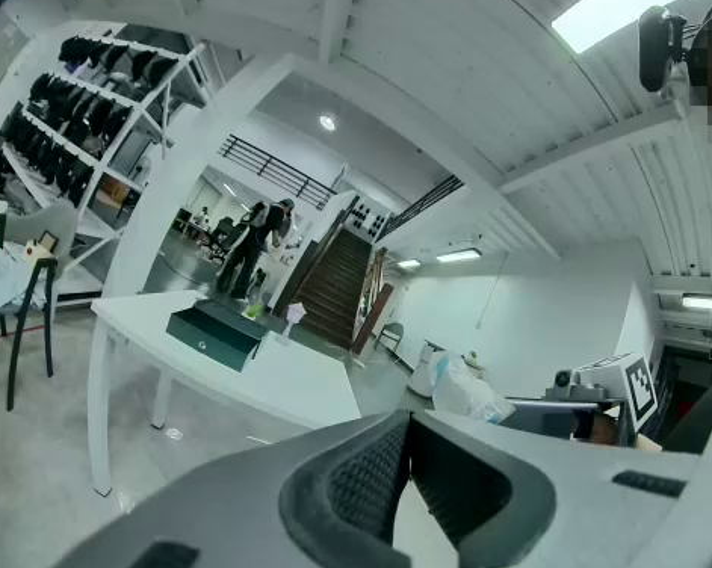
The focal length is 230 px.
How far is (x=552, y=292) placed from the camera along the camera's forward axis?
2018 mm

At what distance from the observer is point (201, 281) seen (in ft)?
10.299

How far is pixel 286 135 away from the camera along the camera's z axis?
6.086 metres

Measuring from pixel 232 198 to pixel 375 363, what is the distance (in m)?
5.961

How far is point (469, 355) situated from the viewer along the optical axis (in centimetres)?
280.5

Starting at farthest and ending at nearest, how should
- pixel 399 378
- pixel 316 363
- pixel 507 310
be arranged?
pixel 399 378 > pixel 507 310 > pixel 316 363

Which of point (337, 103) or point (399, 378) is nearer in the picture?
point (399, 378)

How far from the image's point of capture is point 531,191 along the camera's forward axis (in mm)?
1808

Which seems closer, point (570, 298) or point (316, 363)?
point (316, 363)

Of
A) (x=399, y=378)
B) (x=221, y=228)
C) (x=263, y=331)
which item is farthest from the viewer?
(x=221, y=228)

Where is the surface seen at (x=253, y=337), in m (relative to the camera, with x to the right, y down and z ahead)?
(-0.322, 0.161, 0.689)

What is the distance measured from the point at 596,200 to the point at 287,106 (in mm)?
6823

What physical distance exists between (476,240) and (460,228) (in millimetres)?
362

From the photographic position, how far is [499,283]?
2921mm

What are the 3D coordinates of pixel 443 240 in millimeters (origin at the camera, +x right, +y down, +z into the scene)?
(1652, -852, 4123)

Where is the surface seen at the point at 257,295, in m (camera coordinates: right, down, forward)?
(-1.602, 0.169, 3.692)

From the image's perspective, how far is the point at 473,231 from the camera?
3.228 metres

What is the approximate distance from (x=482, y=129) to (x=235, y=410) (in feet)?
7.894

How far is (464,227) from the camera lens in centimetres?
326.0

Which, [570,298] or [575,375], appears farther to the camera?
[570,298]

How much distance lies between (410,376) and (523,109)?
3891mm

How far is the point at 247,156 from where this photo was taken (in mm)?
6185

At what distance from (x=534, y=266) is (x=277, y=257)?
3930mm
